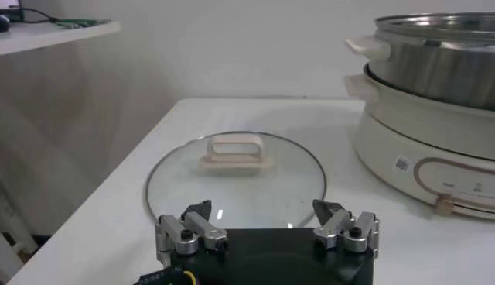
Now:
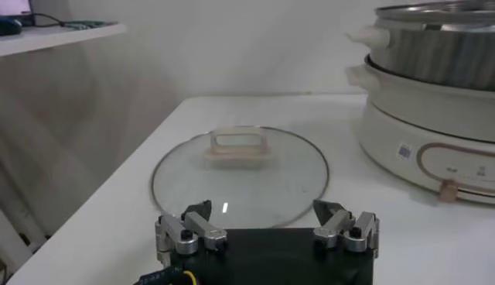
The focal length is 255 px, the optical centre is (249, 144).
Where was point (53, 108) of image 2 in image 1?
[43, 107]
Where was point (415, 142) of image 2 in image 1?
[413, 156]
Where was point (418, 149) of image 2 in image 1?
[416, 163]
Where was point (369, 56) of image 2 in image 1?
[368, 66]
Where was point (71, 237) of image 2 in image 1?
[62, 248]
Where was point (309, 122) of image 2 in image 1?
[306, 129]
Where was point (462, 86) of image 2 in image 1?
[461, 103]
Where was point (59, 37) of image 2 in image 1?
[50, 37]
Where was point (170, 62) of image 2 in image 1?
[165, 63]
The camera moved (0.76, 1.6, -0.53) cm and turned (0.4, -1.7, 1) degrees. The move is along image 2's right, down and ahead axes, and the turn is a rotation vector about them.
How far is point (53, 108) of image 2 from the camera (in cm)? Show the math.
Same point in image 1: (43, 107)
Lens distortion: small
With the camera's turn undone = (43, 107) rotated by (-0.4, 1.7, -1) degrees = (55, 113)
Parallax in y = 113 - 108 = 5 px, too small to triangulate
Depth ≈ 84.5 cm
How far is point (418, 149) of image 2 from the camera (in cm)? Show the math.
Same point in image 1: (416, 163)
Lens distortion: small
With the camera's turn undone = (416, 163) rotated by (-0.4, 1.7, -1) degrees = (427, 162)
Parallax in y = 162 - 149 = 13 px
Pixels from centre = 162 - 144 = 18 px
Depth = (focal length · move down - pixels from centre · move ahead) / parallax = (255 · 1.6 - 18 · (-0.53)) / 13 = (408 - (-9.54)) / 13 = 417.54 / 13 = 32.1 cm
